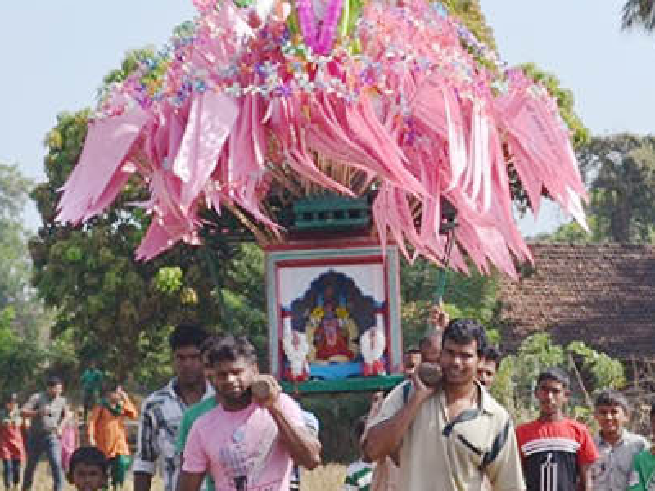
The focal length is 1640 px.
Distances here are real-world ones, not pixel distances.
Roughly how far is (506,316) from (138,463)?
68.5 ft

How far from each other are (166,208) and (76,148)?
17546mm

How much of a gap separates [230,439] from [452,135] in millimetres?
1800

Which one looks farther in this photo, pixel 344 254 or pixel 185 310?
pixel 185 310

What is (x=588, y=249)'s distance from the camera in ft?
101

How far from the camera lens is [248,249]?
76.3ft

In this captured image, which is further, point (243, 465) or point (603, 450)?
point (603, 450)

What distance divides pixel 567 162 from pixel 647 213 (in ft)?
122

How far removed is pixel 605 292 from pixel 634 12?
20.2ft

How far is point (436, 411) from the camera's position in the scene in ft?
20.1

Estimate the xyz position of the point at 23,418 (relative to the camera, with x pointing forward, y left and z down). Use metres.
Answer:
(17.70, 3.18, 1.82)

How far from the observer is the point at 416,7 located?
7576 millimetres

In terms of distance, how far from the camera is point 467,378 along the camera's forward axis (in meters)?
6.08

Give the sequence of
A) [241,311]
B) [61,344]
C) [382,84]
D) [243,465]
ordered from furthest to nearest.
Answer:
[61,344] > [241,311] > [382,84] > [243,465]

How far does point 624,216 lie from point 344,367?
1423 inches

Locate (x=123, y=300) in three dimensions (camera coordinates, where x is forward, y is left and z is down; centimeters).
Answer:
(2476, 301, 81)

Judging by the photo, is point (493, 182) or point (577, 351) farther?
point (577, 351)

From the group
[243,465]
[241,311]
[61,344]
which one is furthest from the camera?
[61,344]

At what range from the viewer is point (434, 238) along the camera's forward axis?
7.56 meters

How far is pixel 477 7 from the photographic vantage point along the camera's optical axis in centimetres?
2442

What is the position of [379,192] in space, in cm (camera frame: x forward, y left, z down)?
(779, -24, -25)

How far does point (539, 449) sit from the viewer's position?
755cm

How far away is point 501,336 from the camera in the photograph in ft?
89.0
